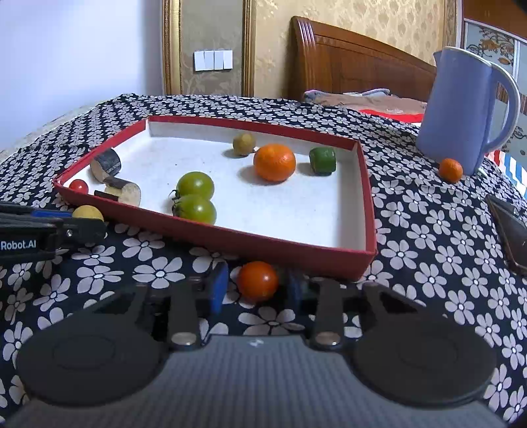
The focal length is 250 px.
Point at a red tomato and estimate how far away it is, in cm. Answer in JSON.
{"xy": [258, 281], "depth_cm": 14.5}
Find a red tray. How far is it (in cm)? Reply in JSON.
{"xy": [296, 248], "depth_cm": 15.5}
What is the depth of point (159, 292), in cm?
8.3
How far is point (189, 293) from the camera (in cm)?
8.1
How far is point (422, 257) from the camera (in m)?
0.179
